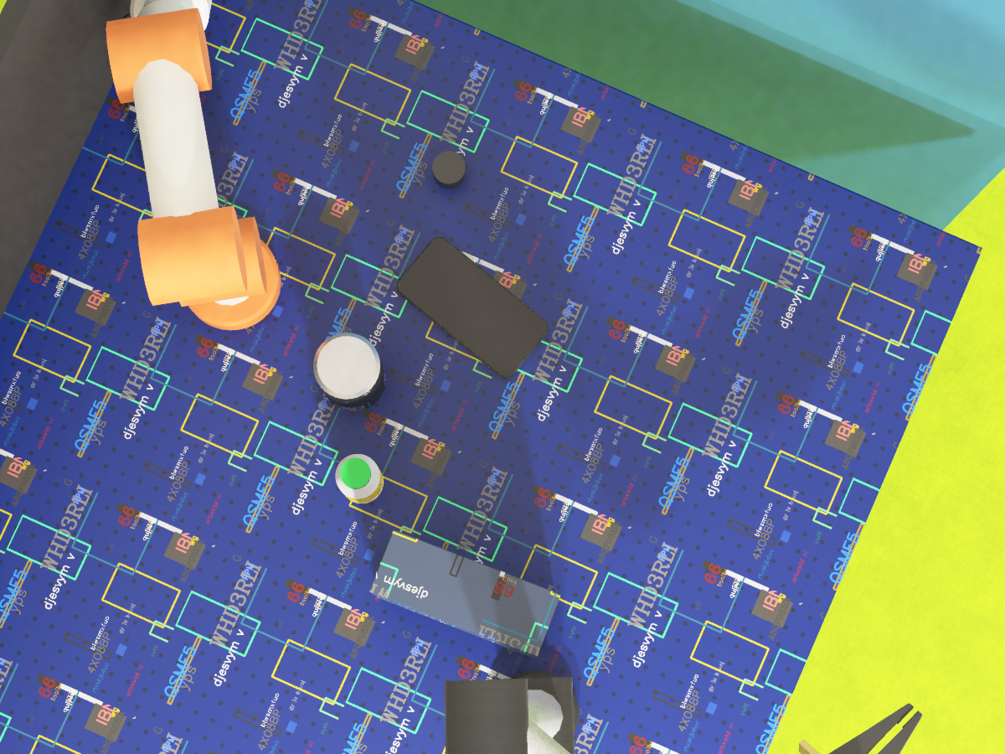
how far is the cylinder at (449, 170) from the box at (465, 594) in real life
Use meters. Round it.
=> 0.5 m
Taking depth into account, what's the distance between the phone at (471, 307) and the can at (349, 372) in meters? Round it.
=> 0.2 m
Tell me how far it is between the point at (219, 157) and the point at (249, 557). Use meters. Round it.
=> 0.4 m
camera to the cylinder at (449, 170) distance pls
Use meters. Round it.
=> 2.5 m
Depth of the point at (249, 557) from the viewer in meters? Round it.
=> 2.5 m
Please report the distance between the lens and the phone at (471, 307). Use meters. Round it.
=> 2.5 m
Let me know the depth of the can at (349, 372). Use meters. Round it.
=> 2.4 m
